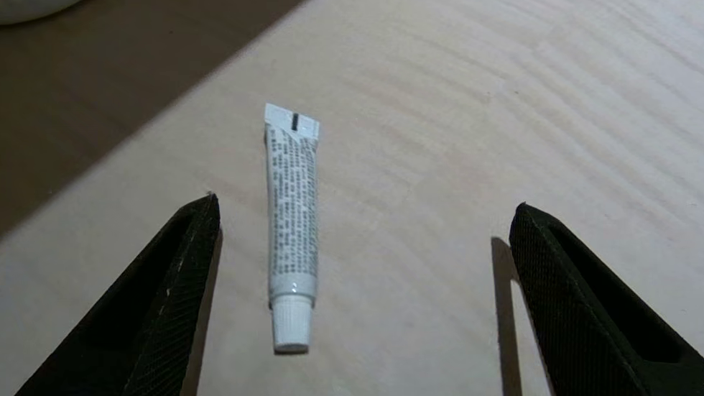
Nearer to camera: the spot at pixel column 600, row 329, or the spot at pixel column 540, row 264?
The spot at pixel column 600, row 329 is in front.
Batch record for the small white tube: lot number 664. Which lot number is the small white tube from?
The small white tube is from lot 664.
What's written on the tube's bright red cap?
The cap is white, not red, with no visible writing.
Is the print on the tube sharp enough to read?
Not really, the image is soft and the small print is blurred.
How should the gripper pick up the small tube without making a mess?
Close gently across its narrow width and keep the force low so the contents don't get squeezed out.
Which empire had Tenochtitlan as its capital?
Tenochtitlan was the capital of the Aztec Empire.
What's the range from the camera to the spot at pixel column 151, row 207? Measure in centimeters.
The spot at pixel column 151, row 207 sits about 13.2 cm away.
